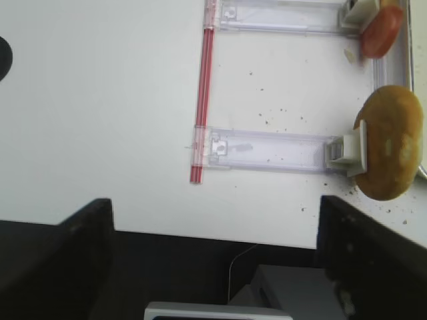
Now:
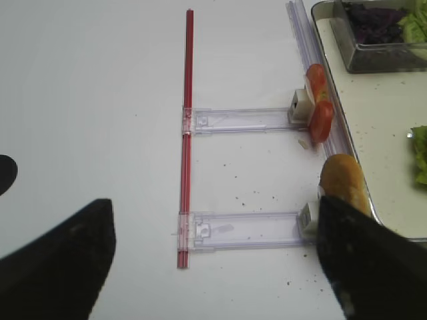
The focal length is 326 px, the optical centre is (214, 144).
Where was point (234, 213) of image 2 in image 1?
[255, 132]
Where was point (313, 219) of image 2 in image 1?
[345, 156]
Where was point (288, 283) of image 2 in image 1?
[302, 209]
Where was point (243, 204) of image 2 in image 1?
[266, 122]
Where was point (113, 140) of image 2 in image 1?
[121, 27]
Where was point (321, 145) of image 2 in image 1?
[371, 60]
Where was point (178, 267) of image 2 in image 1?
[190, 182]
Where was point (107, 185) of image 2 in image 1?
[115, 83]
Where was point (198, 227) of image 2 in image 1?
[214, 144]
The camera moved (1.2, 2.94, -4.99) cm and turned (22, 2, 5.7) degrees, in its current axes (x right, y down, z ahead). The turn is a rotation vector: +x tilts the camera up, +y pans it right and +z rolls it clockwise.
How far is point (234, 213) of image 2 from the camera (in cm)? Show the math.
In image 1: (255, 132)
Lens distortion: small
Without the rotation = (255, 132) rotated by (-22, -2, -5.7) degrees = (251, 258)
Shift in y = 258 - 213 = 45 px
Pixels from centre = 258 - 144 = 114 px
Depth = (focal length * move down - pixels from centre * move ahead) / shift = (326 * 2.94 - 114 * (-4.99)) / 45 = (958.44 - (-568.86)) / 45 = 1527.3 / 45 = 33.9 cm
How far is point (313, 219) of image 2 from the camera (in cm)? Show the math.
In image 1: (345, 156)
Lens distortion: small
Without the rotation = (345, 156) rotated by (-22, -2, -5.7) degrees = (350, 274)
Shift in y = 274 - 219 = 55 px
Pixels from centre = 274 - 144 = 130 px
Depth = (focal length * move down - pixels from centre * move ahead) / shift = (326 * 2.94 - 130 * (-4.99)) / 55 = (958.44 - (-648.7)) / 55 = 1607.14 / 55 = 29.2 cm
